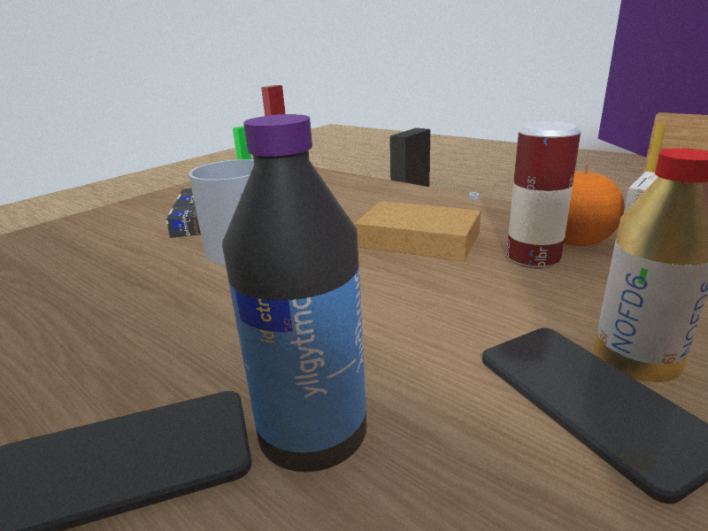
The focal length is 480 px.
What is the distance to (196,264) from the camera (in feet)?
1.724

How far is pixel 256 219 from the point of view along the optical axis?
216 mm

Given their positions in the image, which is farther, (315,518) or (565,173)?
(565,173)

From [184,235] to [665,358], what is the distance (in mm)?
513

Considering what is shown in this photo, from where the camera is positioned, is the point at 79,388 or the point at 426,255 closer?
the point at 79,388

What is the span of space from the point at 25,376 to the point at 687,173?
46.5 cm

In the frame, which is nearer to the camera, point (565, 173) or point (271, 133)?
point (271, 133)

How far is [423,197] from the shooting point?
0.691m

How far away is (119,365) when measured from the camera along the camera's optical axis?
368mm

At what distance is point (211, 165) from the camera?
54.2cm

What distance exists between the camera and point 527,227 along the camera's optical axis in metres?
0.459

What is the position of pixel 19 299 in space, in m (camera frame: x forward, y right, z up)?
(0.472, -0.327, -0.033)

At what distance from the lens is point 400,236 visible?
0.516 metres

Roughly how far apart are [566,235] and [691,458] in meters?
0.277

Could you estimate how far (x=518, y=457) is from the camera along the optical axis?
10.69 inches

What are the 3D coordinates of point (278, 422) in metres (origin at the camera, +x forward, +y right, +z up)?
(0.257, -0.040, -0.084)

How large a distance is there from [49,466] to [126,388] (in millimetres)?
77
